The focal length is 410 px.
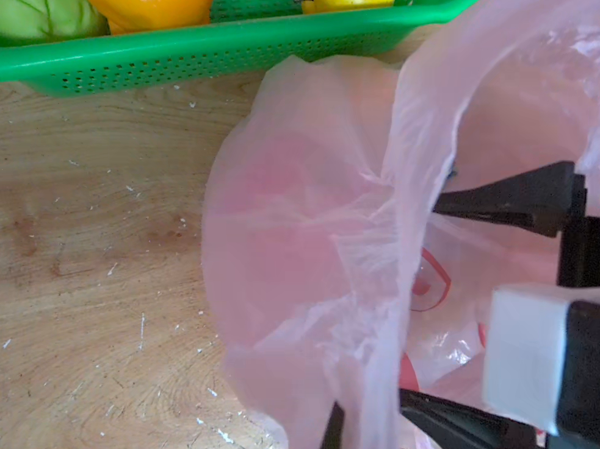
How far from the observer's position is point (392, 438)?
0.077 metres

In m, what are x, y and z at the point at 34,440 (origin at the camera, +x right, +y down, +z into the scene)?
(-0.152, 0.116, 0.275)

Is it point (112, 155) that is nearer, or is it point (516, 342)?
point (516, 342)

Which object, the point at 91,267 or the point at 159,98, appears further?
the point at 159,98

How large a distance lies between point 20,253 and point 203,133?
0.137 meters

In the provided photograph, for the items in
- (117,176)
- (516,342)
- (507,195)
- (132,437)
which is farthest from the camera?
(117,176)

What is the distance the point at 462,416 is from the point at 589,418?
10.4cm

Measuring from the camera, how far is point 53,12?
263 mm

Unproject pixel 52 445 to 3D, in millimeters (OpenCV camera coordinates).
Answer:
(-143, 120, 276)

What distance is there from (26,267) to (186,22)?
0.587ft

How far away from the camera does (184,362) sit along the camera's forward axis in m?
0.293

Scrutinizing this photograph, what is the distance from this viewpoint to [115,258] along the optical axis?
0.981 ft

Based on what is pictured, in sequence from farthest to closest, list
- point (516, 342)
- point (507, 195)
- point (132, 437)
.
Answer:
point (132, 437) > point (507, 195) > point (516, 342)

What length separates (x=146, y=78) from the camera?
0.960 feet

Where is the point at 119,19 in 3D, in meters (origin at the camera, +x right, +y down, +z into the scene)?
(-0.103, -0.113, 0.246)

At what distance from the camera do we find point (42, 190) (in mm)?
300

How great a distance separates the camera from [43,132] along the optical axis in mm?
308

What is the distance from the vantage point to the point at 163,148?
12.50 inches

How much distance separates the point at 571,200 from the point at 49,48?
0.256m

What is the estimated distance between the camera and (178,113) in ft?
1.064

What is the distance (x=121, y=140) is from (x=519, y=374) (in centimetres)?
29.8

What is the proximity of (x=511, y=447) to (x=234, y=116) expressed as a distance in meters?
0.272

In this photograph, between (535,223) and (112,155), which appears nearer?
(535,223)
